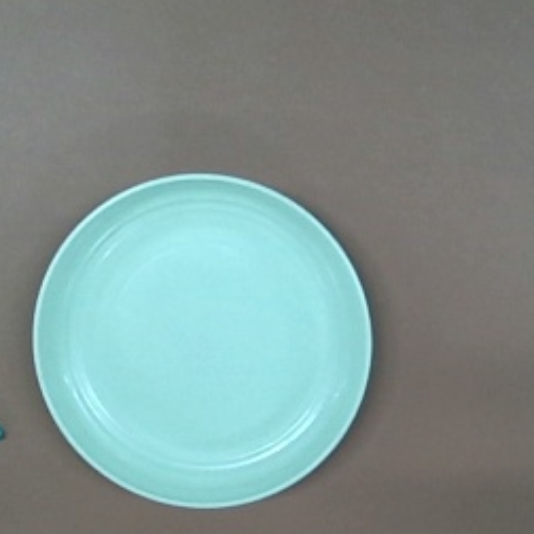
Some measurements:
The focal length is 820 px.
Would the green plate @ 204,323 make it through a 370 millimetres-wide passage? (yes/no)
Yes

What's the distance from my viewpoint to the green plate @ 204,323 in millimeters?
498 millimetres

